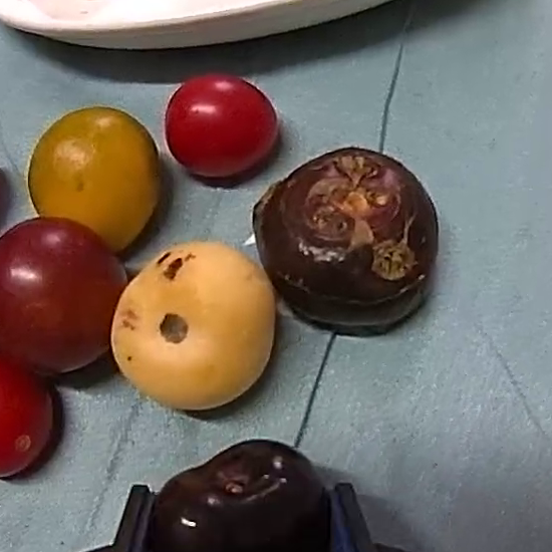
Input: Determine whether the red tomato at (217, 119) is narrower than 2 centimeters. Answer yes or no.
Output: no
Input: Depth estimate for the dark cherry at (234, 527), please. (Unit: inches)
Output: around 4.0 inches
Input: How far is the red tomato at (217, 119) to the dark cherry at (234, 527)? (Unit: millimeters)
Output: around 109 millimeters
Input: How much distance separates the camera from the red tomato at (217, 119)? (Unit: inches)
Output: around 6.3 inches
